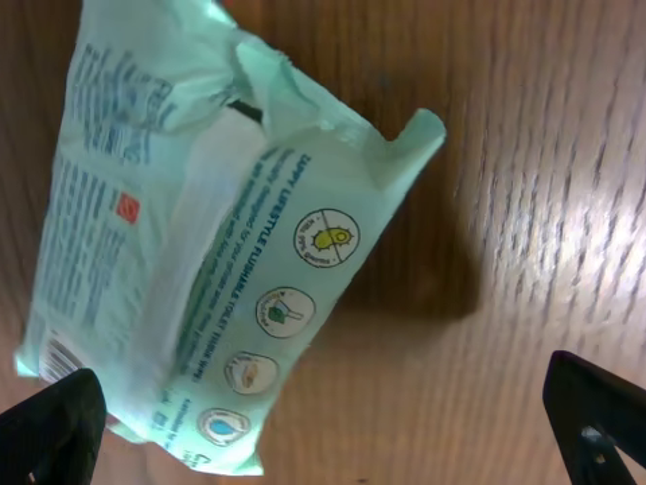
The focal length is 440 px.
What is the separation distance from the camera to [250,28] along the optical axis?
104 millimetres

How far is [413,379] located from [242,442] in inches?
2.09

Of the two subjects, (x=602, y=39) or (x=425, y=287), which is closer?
(x=602, y=39)

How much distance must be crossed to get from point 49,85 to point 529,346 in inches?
5.97

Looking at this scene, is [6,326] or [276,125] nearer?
[276,125]

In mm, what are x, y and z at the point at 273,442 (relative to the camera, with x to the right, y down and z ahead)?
(-17, 68, 149)

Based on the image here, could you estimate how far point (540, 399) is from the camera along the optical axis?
0.129m

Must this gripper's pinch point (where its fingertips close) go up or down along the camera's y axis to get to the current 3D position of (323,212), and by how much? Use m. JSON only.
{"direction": "up", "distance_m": 0.040}

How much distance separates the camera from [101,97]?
0.301ft

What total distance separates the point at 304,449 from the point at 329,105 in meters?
0.113

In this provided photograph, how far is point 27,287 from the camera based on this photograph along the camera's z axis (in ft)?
0.461

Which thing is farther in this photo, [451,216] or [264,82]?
[451,216]

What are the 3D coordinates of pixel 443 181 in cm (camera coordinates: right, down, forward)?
(3.1, -1.6, 11.1)

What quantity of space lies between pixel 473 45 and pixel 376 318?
7.5 centimetres

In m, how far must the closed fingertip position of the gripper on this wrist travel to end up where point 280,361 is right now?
0.012

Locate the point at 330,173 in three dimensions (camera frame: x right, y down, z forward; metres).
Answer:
(0.001, -0.013, 0.085)

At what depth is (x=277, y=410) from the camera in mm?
144

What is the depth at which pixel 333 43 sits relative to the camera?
10.4 cm

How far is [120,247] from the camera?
0.097 m

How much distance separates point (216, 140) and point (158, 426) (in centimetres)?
7.4

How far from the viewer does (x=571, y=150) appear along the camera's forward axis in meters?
0.105

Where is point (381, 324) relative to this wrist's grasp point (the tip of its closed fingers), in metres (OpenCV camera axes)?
(0.019, -0.011, 0.033)

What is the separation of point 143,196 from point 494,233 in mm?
86

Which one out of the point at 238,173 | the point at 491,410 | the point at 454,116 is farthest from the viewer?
the point at 491,410

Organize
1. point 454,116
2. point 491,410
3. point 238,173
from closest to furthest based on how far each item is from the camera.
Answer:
1. point 238,173
2. point 454,116
3. point 491,410

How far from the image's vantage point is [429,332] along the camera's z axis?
0.415 ft

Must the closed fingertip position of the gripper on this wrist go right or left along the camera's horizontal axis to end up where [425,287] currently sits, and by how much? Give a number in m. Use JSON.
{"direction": "right", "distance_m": 0.030}
